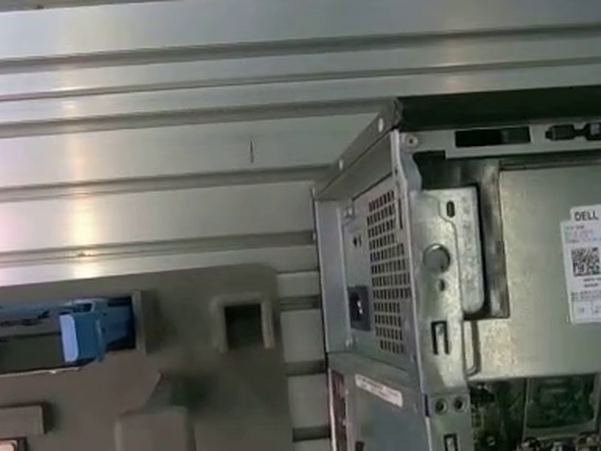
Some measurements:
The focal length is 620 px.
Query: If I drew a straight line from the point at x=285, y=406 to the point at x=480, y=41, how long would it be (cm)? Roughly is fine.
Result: 26 cm
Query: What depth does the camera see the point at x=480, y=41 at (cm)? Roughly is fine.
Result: 42 cm
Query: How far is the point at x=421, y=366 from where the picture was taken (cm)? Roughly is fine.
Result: 21 cm
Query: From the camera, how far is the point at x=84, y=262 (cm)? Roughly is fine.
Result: 36 cm
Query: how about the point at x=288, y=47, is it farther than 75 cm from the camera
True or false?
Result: False
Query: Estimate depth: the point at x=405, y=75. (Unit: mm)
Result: 410 mm
